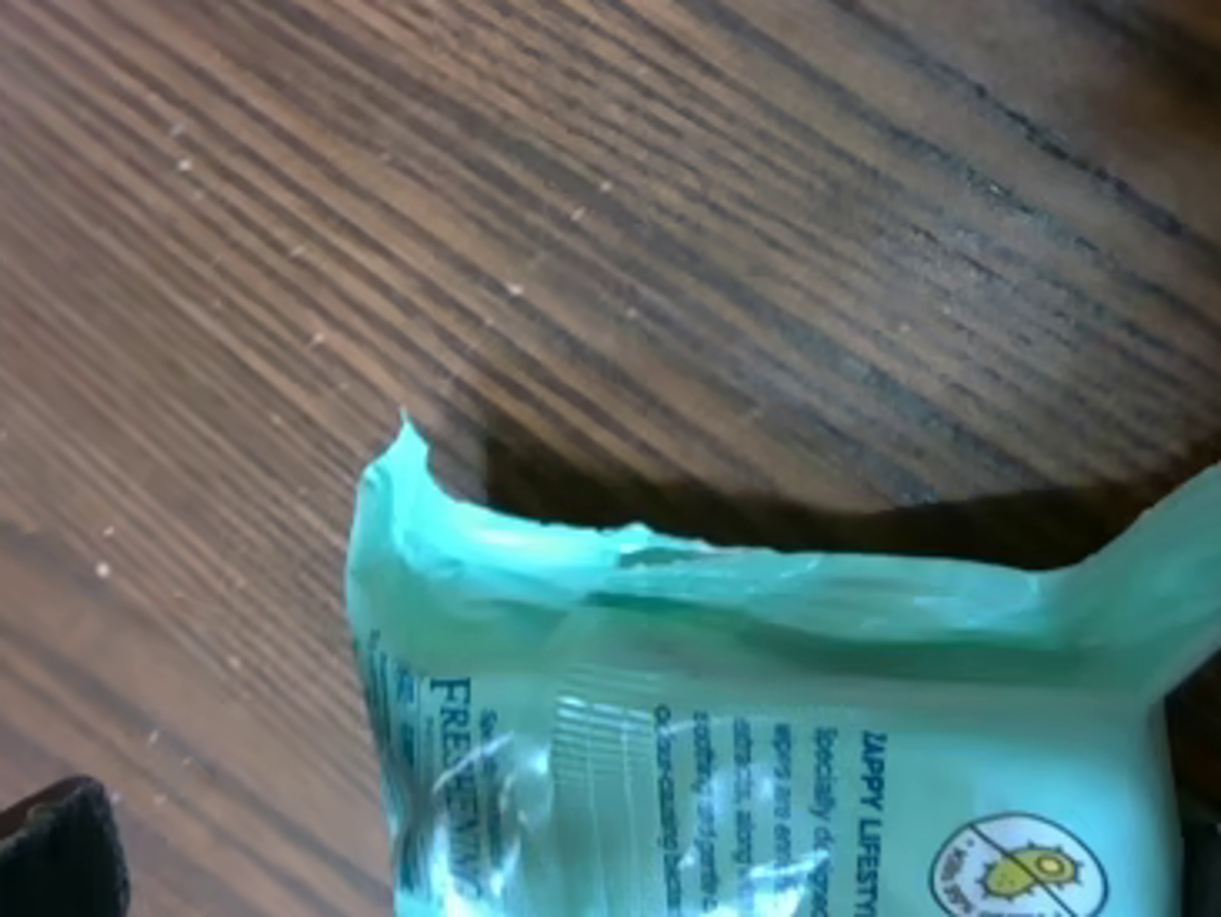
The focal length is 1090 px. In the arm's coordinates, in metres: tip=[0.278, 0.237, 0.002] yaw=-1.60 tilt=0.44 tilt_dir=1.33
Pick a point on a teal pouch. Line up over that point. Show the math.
Teal pouch: pixel (785, 821)
Where the gripper would land: (635, 841)
Gap right in the image ≈ 0.013 m
Gap up in the image ≈ 0.006 m
Image right, in the arm's axes = (cos(yaw), sin(yaw)) = (cos(-1.60), sin(-1.60)) = (-0.029, -1.000)
Image up, in the arm's axes = (-sin(yaw), cos(yaw)) = (1.000, -0.029)
Move = gap right · image right + gap up · image up = 0.013 · (-0.029, -1.000) + 0.006 · (1.000, -0.029) = (0.006, -0.013) m
Goal = tip + move = (0.278, 0.237) + (0.006, -0.013) = (0.284, 0.224) m
Distance to move = √(0.006² + (-0.013)²) = 0.014 m
Lined up before moving (within 0.02 m)? 0.014 < 0.02, so yes
